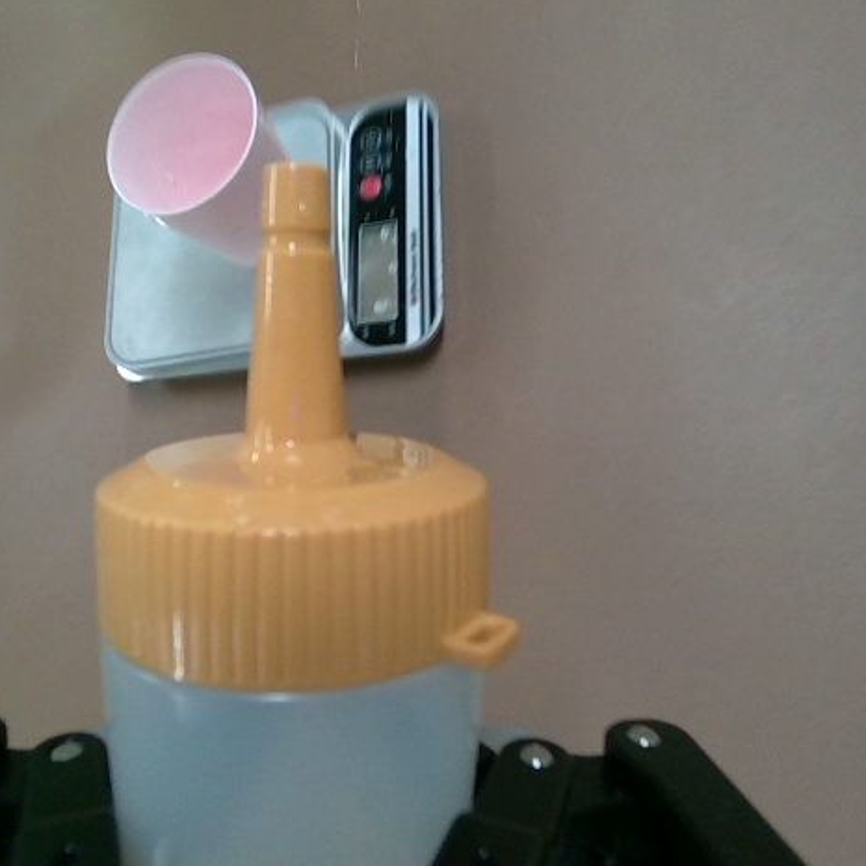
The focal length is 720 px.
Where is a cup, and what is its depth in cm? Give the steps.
Location: (184, 142)
Edges: (166, 223), (246, 74)
Size in the image = √((246 - 166)² + (223 - 74)²) = 169 px
Real size ≈ 7.1 cm
Depth = focal length × real size / size in the image = 720 × 7.1 / 169 = 30.2 cm
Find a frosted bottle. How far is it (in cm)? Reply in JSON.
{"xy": [294, 736], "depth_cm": 7.8}
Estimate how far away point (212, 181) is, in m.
0.316
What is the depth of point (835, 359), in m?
0.313
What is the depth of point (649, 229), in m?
0.354
